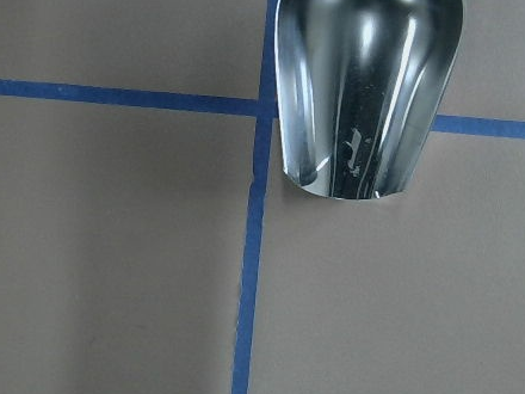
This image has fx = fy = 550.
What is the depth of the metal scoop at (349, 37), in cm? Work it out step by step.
True span ≈ 9.6 cm
Edges: (275, 37), (459, 37)
Apparent span = 459 - 275 = 184 px
Depth = focal length * true span / apparent span = 550 * 9.6 / 184 = 28.7 cm
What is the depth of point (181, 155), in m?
0.335
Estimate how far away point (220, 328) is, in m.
0.334
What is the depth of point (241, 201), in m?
0.333
